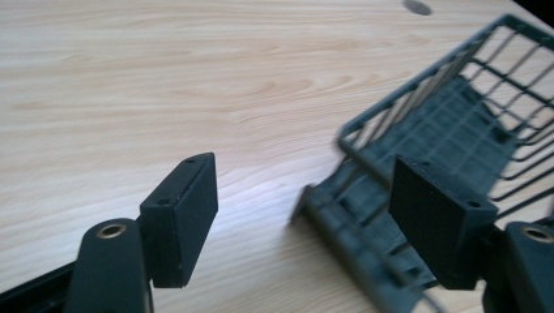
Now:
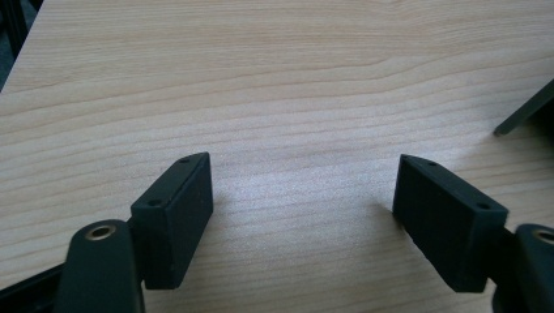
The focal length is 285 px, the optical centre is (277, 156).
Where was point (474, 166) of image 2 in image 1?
[276, 246]
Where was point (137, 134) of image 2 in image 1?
[39, 253]
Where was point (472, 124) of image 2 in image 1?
[277, 216]
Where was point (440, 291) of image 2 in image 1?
out of view
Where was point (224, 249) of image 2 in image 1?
out of view
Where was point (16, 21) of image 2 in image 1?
out of view
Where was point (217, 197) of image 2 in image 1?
hidden
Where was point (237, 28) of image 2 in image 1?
[121, 152]
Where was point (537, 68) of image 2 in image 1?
[323, 170]
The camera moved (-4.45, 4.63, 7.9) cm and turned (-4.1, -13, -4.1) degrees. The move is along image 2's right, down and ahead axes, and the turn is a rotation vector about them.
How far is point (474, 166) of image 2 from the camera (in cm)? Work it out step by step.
Same point in image 1: (276, 246)
Lens distortion: small
With the camera's turn undone = (276, 246) rotated by (4.1, 13, 4.1) degrees = (335, 228)
Disparity in x = 335 − 474 = -139 px
Pixels from centre = 335 − 277 = 58 px
Depth = (focal length × move right − pixels from centre × move ahead) / disparity = (285 × (-4.45) − 58 × 7.9) / (-139) = (-1268.25 − 458.2) / (-139) = -1726.45 / (-139) = 12.4 cm
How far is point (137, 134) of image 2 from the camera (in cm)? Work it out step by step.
Same point in image 1: (39, 253)
Lens distortion: small
With the camera's turn undone = (39, 253) rotated by (4.1, 13, 4.1) degrees = (131, 207)
Disparity in y = 207 − 134 = 73 px
Pixels from centre = 207 − 156 = 51 px
Depth = (focal length × move down − pixels from centre × move ahead) / disparity = (285 × 4.63 − 51 × 7.9) / 73 = (1319.55 − 402.9) / 73 = 916.65 / 73 = 12.6 cm
